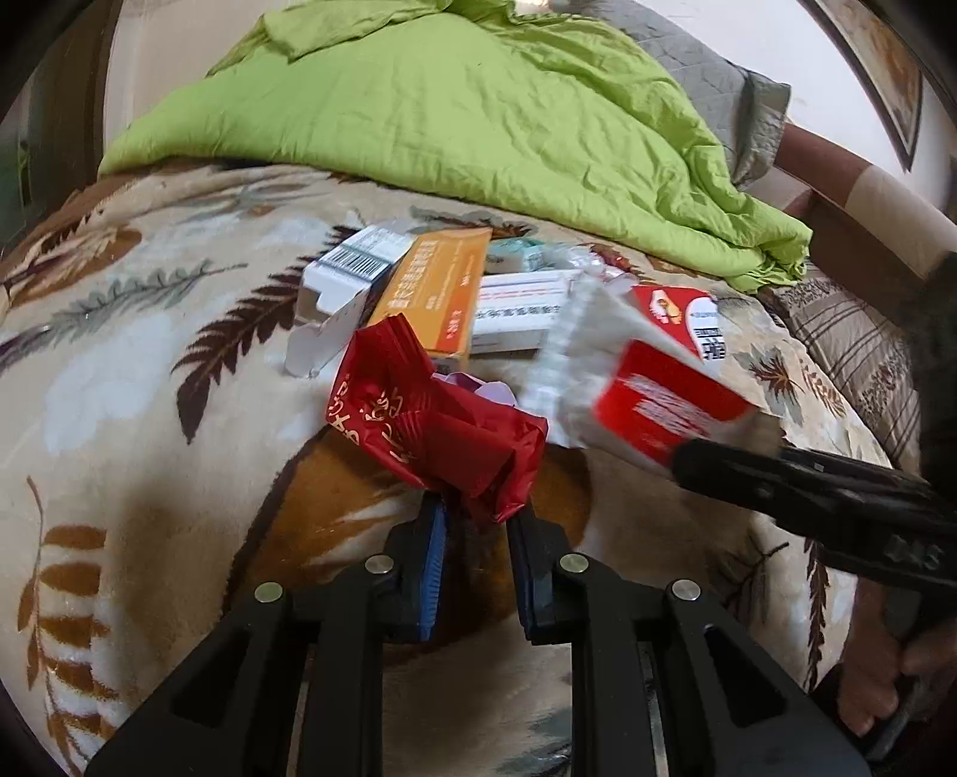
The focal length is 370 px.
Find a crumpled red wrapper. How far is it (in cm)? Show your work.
Position in the image: (442, 431)
Endpoints: (398, 477), (463, 386)
Size in pixels = √((463 - 398)² + (477 - 386)²) = 112 px
Physical size ≈ 3.4 cm
Distance from the camera = focal length · physical size / size in pixels = 370 · 3.4 / 112 = 11.2 cm
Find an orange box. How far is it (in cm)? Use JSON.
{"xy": [436, 293], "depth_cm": 16.7}
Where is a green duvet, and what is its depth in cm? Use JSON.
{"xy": [478, 107], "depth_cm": 40.5}
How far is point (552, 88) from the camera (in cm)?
44.6
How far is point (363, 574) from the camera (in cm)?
7.4
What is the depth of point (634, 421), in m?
0.14
